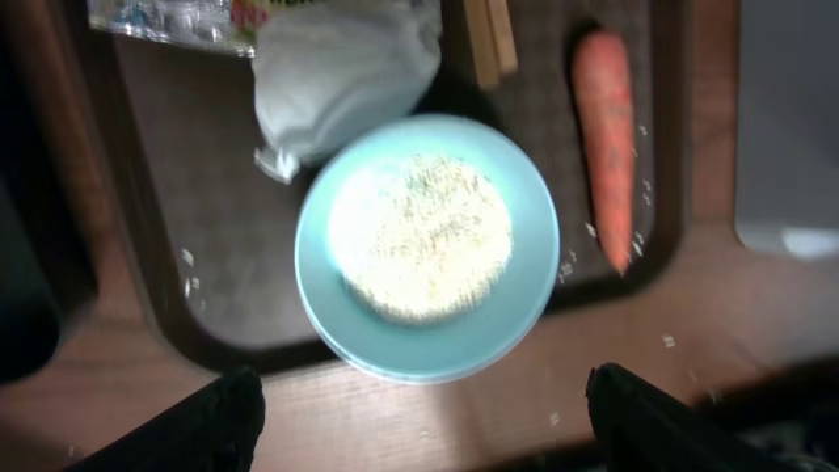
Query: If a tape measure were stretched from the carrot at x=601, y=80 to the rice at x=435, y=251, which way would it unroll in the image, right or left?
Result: left
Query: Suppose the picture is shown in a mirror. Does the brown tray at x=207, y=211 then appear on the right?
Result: yes
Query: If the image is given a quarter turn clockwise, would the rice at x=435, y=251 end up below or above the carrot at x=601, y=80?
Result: above
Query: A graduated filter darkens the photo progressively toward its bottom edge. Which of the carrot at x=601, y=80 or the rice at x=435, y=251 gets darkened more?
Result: the rice
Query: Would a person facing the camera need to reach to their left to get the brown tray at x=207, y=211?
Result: no
